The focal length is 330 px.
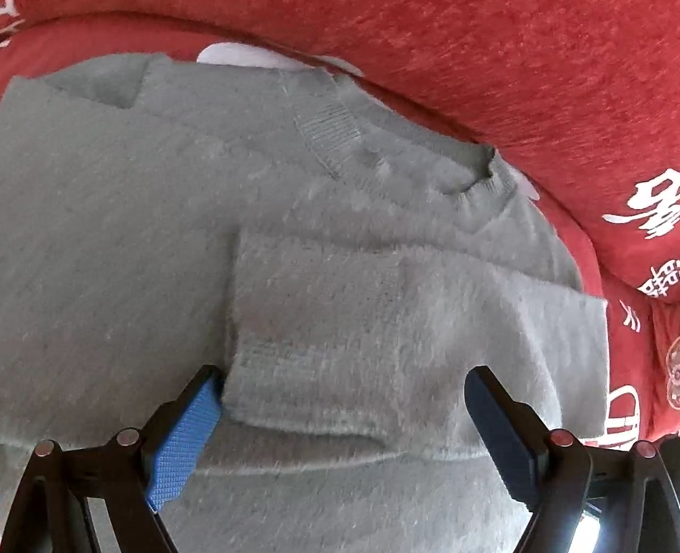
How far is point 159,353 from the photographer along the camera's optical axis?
4.35 inches

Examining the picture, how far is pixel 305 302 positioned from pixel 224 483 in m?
0.085

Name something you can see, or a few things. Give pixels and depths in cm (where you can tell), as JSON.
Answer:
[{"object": "printed cushion", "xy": [666, 189]}, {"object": "red cover", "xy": [448, 20], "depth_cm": 11.6}, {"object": "small grey sweater", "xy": [139, 255], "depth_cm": 11.3}]

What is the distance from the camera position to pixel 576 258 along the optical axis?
1.030 ft

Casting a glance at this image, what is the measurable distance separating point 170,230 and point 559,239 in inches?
12.38

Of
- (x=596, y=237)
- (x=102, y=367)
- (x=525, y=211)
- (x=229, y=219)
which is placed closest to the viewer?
(x=102, y=367)

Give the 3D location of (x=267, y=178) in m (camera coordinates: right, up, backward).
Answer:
(-0.033, 0.045, -0.145)

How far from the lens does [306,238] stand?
5.89 inches

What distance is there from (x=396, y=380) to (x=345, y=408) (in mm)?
28

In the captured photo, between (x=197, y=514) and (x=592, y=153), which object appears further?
(x=592, y=153)

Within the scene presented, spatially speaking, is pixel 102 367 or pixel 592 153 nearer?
pixel 102 367

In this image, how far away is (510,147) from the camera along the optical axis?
214 mm

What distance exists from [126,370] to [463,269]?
17.1cm

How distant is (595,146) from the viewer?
0.569 ft

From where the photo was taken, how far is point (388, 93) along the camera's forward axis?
0.199 metres

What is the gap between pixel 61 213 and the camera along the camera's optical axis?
0.097 meters

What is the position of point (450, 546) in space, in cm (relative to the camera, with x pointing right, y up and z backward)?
(7.3, -17.8, -15.5)

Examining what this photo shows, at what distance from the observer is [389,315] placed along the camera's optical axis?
14.8cm
